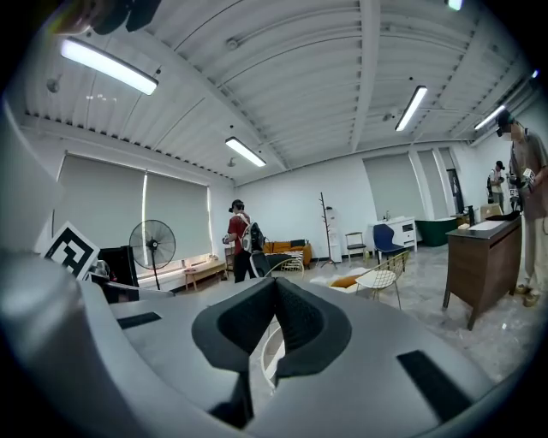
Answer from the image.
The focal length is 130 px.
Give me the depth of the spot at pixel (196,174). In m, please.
Roughly 3.08 meters
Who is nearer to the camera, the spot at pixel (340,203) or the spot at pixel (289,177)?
The spot at pixel (340,203)
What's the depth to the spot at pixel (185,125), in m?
Roughly 1.67 meters
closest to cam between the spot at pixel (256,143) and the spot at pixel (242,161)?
The spot at pixel (256,143)
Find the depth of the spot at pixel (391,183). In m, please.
Roughly 2.65 meters
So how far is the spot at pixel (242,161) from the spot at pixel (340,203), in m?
Roughly 2.78 meters
